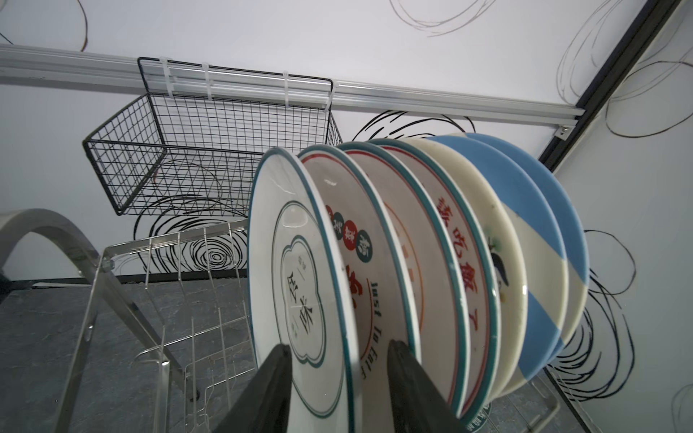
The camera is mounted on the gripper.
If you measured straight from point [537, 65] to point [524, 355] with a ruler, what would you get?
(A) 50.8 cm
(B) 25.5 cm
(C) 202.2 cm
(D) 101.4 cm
A
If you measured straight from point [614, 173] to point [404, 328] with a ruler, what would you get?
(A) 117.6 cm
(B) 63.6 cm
B
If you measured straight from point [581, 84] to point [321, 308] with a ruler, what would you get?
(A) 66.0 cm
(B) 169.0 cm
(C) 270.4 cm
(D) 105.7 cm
A
